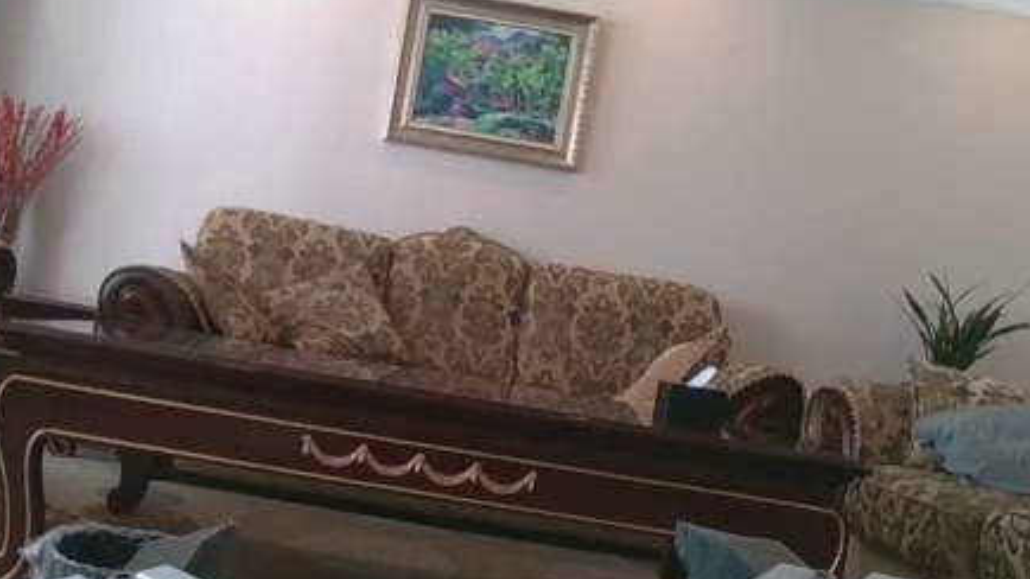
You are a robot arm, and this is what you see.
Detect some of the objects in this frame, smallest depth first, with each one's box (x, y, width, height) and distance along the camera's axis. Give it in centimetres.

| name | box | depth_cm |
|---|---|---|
| black tissue box | [653, 382, 80, 52] | 195.5 |
| beige patterned cushion | [183, 242, 97, 102] | 309.6 |
| beige patterned cushion | [617, 327, 112, 98] | 316.6 |
| beige patterned cushion | [266, 268, 142, 95] | 333.0 |
| beige patterned cushion | [515, 263, 206, 136] | 350.3 |
| patterned sofa | [97, 209, 708, 235] | 353.7 |
| beige patterned cushion | [384, 228, 145, 154] | 354.7 |
| beige patterned cushion | [195, 209, 194, 85] | 354.7 |

